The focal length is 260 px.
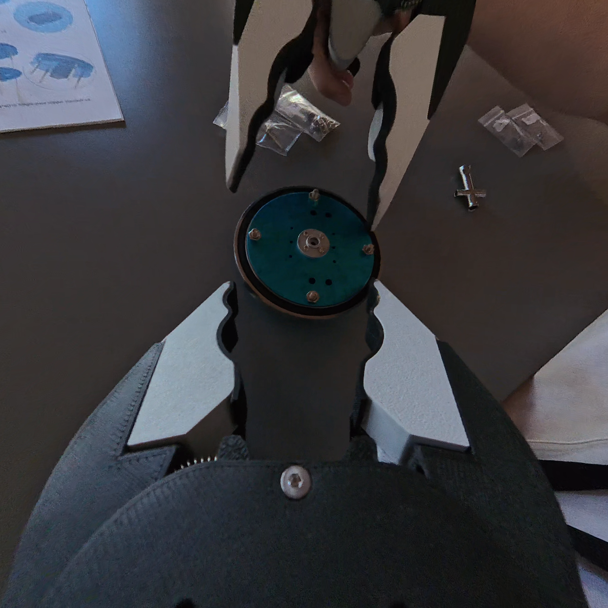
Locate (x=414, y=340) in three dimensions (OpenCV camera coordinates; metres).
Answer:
(0.039, 0.013, 0.090)

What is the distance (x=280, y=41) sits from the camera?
12.2 cm

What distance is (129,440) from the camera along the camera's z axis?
6.1 cm

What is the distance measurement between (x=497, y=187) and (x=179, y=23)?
34.2 cm

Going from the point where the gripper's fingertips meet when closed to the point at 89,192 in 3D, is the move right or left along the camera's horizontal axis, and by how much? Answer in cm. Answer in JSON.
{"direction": "left", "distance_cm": 14.2}

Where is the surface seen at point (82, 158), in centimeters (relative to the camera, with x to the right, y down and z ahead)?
(-15.3, -10.1, 17.6)

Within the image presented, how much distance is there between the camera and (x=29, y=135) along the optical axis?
0.573ft

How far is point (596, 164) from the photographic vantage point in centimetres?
29.7

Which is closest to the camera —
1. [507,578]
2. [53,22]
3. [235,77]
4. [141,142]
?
[507,578]

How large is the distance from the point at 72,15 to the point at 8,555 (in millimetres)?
377

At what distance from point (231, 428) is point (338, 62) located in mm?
200

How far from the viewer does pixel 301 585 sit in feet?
0.127

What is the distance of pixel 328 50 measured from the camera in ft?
0.520

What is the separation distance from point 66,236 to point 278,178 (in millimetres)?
146

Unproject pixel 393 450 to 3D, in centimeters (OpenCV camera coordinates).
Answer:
(2.3, 3.8, 6.6)

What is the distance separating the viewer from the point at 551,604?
4.0 cm

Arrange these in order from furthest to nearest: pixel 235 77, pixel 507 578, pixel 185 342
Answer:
pixel 235 77
pixel 185 342
pixel 507 578

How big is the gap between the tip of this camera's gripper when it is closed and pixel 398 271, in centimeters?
8.6

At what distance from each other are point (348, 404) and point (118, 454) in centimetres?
12.4

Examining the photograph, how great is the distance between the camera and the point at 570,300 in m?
0.220

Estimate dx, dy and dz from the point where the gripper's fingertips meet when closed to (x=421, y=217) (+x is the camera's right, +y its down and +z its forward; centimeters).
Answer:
(10.2, -6.1, 6.7)

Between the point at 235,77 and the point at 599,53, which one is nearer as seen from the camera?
the point at 235,77

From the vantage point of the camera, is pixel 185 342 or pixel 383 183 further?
pixel 383 183

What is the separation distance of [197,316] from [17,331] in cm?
11.5

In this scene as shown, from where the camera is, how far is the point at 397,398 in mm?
70

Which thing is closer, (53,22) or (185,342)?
(185,342)

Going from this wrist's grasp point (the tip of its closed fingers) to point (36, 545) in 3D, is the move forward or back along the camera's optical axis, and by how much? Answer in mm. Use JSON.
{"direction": "back", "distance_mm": 107}
